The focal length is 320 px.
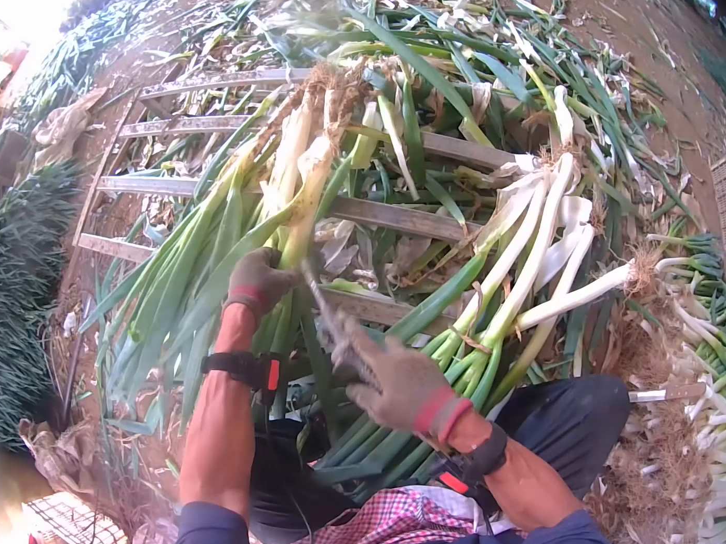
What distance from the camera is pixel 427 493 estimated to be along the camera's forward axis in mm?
360

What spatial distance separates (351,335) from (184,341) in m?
0.324

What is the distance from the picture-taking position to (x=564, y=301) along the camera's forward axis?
0.439 metres

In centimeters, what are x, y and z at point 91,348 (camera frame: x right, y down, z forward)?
(-111.2, 30.7, 93.9)

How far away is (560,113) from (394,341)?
59.3 cm

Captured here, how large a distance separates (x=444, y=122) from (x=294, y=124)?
0.369 metres

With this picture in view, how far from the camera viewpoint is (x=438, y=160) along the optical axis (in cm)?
82.2

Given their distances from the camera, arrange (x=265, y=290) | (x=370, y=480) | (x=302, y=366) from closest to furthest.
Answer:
(x=265, y=290)
(x=370, y=480)
(x=302, y=366)

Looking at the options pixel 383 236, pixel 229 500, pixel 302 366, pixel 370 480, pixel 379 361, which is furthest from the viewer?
pixel 383 236

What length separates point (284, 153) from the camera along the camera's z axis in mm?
539

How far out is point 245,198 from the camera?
0.542 meters

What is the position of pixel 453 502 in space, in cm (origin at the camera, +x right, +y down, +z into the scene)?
(13.5, 30.9, 34.1)

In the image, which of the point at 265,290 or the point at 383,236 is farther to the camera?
the point at 383,236

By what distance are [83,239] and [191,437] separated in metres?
0.766

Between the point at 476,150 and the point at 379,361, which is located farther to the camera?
the point at 476,150

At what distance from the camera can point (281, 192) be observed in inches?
20.38

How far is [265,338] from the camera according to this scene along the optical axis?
460 millimetres

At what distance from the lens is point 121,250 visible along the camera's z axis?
61.7cm

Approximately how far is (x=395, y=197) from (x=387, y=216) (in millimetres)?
204

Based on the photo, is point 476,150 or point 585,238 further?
point 476,150

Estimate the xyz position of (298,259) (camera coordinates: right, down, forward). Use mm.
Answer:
(-97, -19, 481)

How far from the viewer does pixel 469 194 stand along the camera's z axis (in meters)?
0.749

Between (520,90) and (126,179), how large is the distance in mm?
988
